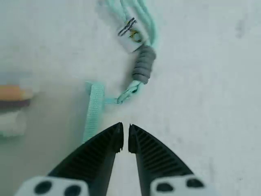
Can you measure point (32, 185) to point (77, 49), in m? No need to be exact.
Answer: 0.16 metres.
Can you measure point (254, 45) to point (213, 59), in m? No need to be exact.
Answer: 0.06 metres.
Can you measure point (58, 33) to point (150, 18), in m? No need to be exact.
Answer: 0.11 metres.
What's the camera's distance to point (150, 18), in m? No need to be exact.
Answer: 0.22 metres.
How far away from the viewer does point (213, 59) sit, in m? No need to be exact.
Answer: 0.22 metres.
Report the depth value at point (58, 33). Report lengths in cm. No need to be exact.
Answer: 20 centimetres.
